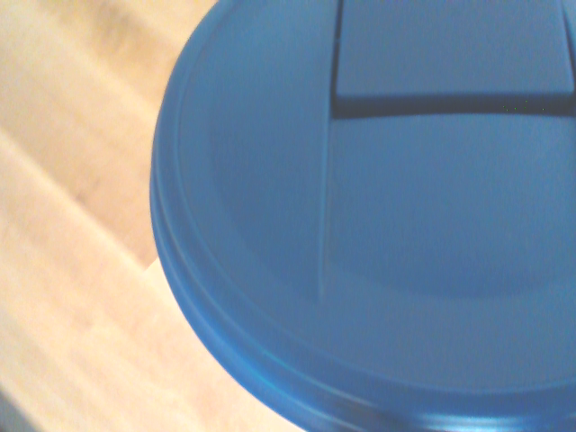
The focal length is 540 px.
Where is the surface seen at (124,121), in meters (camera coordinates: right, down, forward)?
(-0.135, -0.079, 0.453)

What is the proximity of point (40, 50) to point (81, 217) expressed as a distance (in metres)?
0.147

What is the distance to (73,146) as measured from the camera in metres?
0.456

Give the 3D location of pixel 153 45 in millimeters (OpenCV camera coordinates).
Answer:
(-111, -143, 455)

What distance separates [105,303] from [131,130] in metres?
0.144

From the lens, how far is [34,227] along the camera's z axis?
0.456m

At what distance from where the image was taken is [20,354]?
45.0 centimetres

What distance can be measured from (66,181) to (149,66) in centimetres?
11.8

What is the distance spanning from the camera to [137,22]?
18.01 inches

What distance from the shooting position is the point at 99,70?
0.458 m

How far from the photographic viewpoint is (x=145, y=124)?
451 millimetres

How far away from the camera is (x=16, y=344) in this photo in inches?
17.75

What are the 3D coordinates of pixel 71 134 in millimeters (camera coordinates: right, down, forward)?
(-180, -69, 457)

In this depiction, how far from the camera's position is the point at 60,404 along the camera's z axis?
444 millimetres

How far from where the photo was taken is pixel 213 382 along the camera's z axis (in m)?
0.429

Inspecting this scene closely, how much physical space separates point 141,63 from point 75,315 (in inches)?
8.43

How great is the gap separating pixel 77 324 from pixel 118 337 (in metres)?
0.036

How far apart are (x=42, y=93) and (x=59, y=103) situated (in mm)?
18
